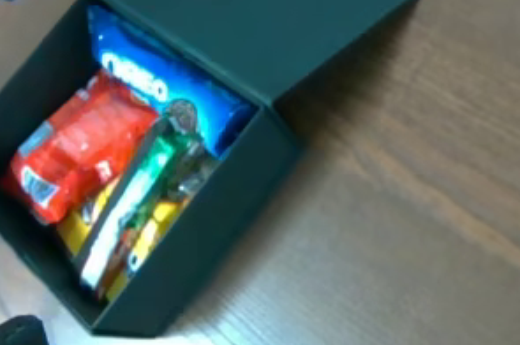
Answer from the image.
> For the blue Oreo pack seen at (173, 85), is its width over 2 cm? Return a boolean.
True
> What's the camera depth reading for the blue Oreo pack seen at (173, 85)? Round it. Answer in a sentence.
Its depth is about 40 cm.
